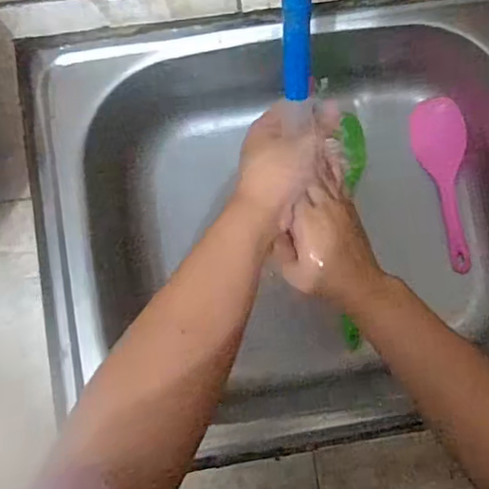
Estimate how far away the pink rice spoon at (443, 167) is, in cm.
63.3
